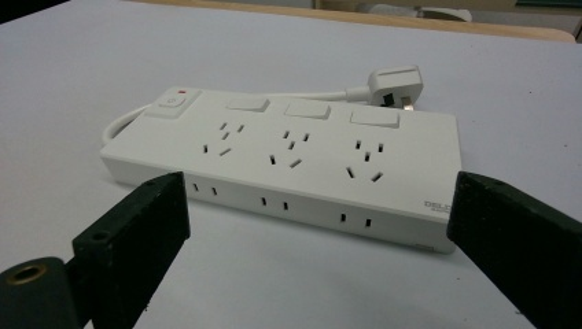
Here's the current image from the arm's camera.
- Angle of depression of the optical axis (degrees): 44°
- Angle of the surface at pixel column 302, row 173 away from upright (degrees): 87°
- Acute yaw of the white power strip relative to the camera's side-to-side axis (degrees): 17°
